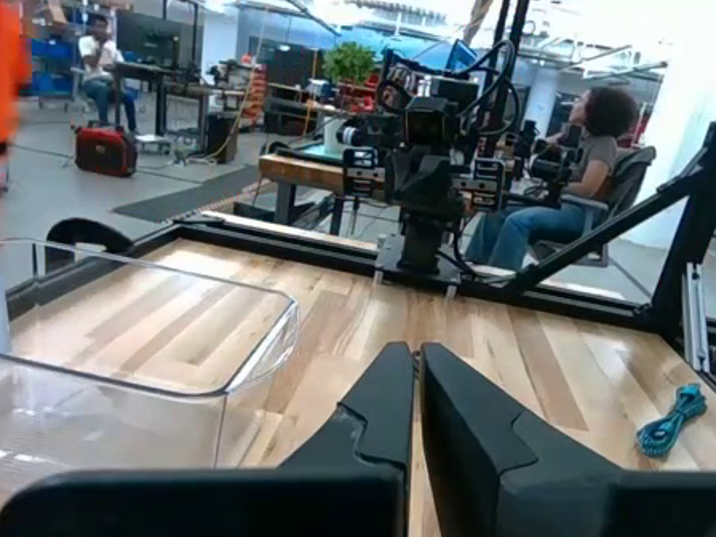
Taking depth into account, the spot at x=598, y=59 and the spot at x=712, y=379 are 4797 mm apart.
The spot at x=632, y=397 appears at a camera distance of 525 mm.
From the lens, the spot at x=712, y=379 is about 570 mm away.
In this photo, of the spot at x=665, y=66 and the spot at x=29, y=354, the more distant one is the spot at x=665, y=66.
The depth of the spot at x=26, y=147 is 4665 mm.
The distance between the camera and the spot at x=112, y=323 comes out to 502 mm.
